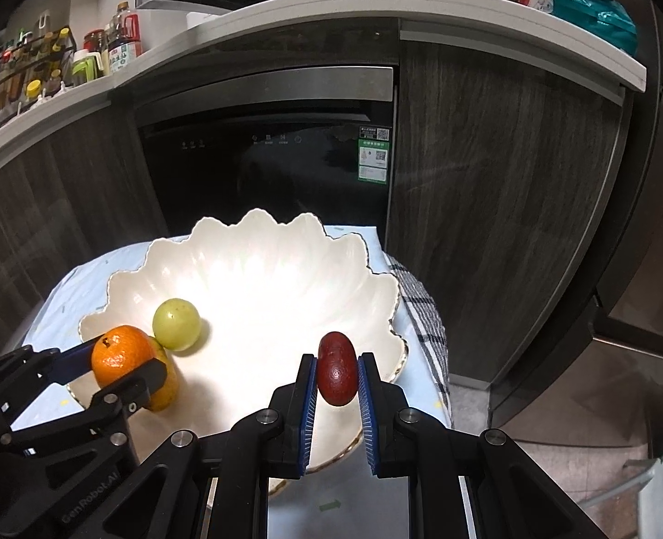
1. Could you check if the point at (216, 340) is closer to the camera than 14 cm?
No.
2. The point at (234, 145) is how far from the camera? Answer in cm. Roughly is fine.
45 cm.
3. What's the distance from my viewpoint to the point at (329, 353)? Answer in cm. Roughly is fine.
11 cm.
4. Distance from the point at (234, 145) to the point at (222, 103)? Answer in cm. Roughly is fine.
8 cm.
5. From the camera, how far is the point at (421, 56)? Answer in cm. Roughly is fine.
26 cm.
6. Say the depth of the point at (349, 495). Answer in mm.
143 mm.
